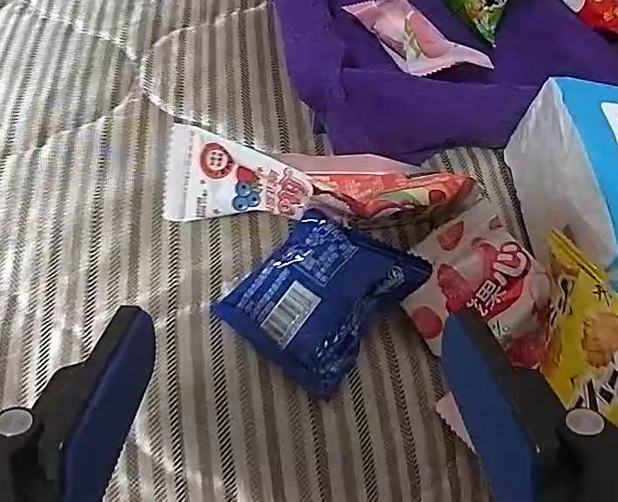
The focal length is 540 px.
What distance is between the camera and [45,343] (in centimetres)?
17.5

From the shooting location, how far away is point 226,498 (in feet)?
0.543

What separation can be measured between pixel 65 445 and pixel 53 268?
131 millimetres

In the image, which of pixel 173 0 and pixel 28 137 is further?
pixel 173 0

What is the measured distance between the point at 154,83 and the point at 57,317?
0.397 ft

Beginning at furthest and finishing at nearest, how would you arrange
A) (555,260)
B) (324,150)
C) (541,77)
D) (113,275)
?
(541,77), (324,150), (113,275), (555,260)

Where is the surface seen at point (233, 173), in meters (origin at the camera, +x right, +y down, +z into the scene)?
(-0.028, -0.028, 0.196)

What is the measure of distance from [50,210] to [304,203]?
0.102 m

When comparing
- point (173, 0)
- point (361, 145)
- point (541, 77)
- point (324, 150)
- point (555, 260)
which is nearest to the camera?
point (555, 260)

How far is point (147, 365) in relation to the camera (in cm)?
11.5

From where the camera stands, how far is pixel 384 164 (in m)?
0.211

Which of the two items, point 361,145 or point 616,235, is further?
point 361,145

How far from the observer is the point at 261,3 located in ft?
0.907

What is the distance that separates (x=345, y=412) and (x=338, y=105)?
117mm

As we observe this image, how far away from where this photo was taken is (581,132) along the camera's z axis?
19.6 centimetres

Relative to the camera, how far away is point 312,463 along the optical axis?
0.176 meters

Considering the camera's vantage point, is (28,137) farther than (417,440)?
Yes

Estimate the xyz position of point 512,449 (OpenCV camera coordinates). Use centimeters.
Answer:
(3.3, 3.4, 8.0)

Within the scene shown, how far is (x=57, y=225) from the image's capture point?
0.196m

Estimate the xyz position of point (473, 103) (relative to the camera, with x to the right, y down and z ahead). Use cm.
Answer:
(7.3, -6.4, 22.2)

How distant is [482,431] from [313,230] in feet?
0.391

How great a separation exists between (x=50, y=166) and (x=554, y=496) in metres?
0.213

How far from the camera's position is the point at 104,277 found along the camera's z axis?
191mm
